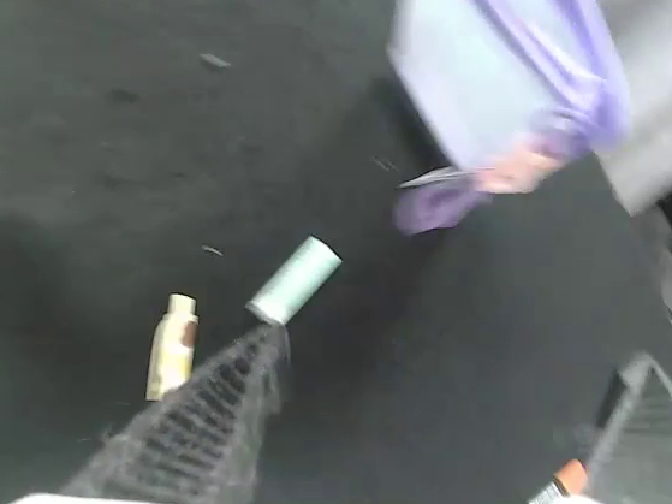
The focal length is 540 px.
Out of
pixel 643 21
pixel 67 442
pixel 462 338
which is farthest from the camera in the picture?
pixel 643 21

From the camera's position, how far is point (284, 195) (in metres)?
0.36

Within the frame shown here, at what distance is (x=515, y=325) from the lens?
0.41m

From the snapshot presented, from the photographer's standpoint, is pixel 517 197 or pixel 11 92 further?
pixel 517 197

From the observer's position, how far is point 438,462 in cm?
35.3

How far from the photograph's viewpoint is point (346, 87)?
1.341 feet

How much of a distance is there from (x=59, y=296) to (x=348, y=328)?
0.563 feet

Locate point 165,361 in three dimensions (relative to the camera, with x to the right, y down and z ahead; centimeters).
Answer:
(-9.5, 6.1, 30.3)

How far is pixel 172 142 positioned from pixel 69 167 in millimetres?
61

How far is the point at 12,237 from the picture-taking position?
29.4 cm

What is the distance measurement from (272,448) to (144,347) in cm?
9.4

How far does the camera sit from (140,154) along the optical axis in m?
0.33

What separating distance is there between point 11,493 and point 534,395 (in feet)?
1.08

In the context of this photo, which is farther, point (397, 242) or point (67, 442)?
point (397, 242)

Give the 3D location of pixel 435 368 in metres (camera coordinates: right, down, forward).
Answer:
(0.068, 0.080, 0.371)

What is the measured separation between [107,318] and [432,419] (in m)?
0.21

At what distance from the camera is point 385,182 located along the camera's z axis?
0.40 metres

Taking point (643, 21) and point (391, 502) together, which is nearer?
point (391, 502)

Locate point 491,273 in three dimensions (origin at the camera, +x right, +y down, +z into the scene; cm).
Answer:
(11.7, 1.6, 41.1)

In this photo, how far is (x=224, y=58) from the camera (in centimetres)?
37.4

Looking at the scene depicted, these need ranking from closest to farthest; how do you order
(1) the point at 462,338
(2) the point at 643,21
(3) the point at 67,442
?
1. (3) the point at 67,442
2. (1) the point at 462,338
3. (2) the point at 643,21

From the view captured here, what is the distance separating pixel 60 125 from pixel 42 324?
116 mm

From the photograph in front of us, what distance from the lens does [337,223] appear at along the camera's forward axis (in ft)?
1.22
